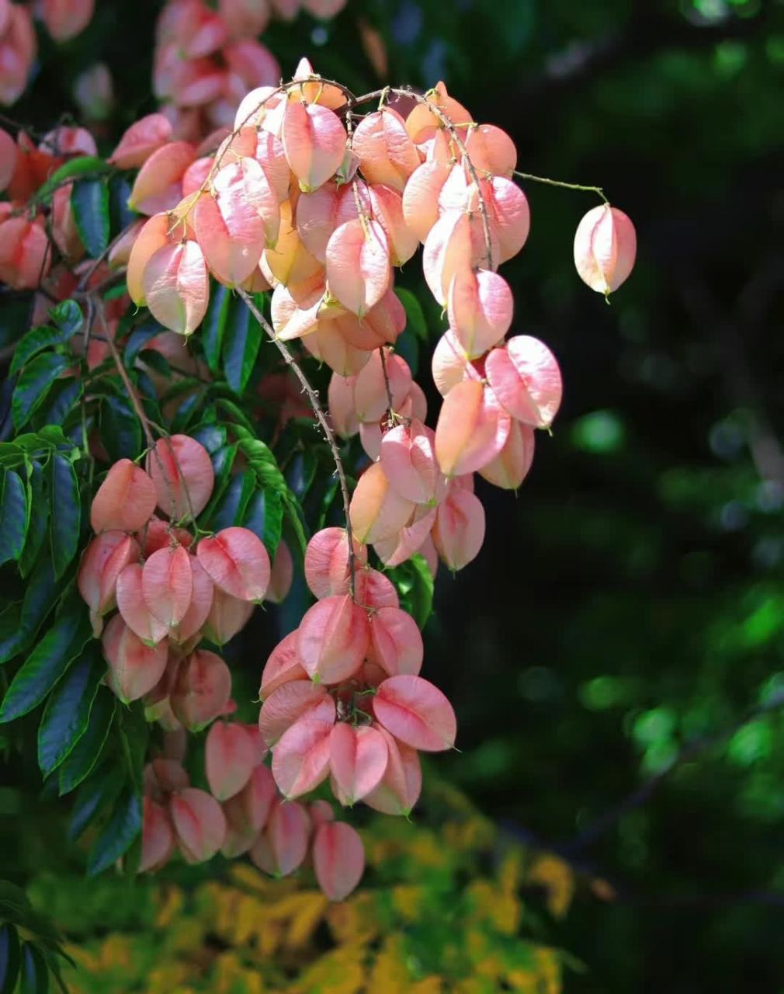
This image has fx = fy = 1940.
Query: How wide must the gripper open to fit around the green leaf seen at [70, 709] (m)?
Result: 0.020 metres
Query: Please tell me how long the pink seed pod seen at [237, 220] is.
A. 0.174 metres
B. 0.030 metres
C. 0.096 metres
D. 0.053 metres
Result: D
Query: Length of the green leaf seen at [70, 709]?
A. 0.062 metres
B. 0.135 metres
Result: A
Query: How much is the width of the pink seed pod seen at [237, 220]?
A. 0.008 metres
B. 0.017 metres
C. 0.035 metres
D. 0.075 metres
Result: C
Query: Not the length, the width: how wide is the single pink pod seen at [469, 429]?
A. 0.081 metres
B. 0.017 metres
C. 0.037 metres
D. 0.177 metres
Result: C
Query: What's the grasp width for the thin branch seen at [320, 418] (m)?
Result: 0.003 metres
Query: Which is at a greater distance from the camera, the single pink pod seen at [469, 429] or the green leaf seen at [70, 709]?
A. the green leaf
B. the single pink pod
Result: A
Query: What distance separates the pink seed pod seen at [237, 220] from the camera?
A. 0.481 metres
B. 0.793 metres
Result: B
